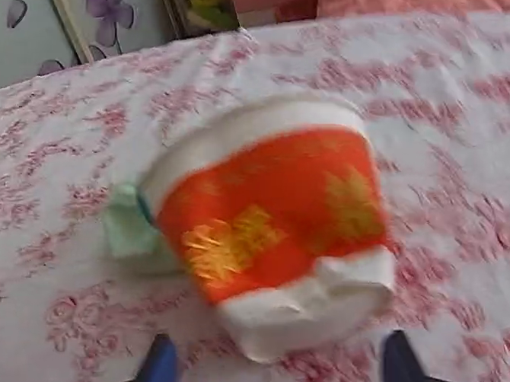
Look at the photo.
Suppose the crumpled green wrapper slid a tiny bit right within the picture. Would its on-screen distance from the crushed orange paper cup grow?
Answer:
no
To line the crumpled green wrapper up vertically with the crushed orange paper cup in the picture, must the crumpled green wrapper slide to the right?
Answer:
yes
